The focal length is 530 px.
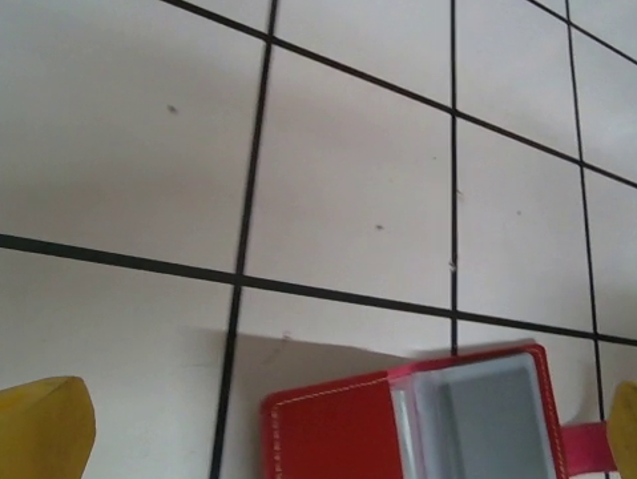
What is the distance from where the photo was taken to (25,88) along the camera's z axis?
0.544ft

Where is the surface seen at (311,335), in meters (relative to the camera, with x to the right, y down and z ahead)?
(-0.002, 0.035, 0.196)

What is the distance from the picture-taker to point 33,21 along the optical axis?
0.560ft

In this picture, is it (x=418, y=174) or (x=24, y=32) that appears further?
(x=418, y=174)

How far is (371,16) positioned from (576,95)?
0.499 feet

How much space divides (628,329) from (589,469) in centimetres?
8.7

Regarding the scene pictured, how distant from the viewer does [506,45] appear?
11.35 inches

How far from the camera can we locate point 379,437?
19.2 centimetres

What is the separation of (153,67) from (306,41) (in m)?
0.068

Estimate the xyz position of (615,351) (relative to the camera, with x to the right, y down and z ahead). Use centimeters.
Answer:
(16.1, 6.1, 27.9)

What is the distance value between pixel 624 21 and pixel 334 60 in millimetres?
268

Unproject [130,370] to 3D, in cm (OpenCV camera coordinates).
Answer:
(-5.7, 4.0, 16.5)

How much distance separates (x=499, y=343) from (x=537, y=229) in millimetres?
68

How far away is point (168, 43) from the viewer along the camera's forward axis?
0.628ft

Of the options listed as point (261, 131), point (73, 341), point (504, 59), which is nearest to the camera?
point (73, 341)

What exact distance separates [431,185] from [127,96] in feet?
0.439

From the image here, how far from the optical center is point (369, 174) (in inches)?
8.78

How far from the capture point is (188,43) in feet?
0.641

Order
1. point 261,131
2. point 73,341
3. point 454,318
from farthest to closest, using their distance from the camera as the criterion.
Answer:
1. point 454,318
2. point 261,131
3. point 73,341

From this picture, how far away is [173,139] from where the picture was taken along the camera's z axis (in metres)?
0.185

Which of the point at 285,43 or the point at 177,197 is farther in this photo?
the point at 285,43

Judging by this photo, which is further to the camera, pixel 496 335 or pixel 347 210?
pixel 496 335

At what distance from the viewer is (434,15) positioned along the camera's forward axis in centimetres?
26.5
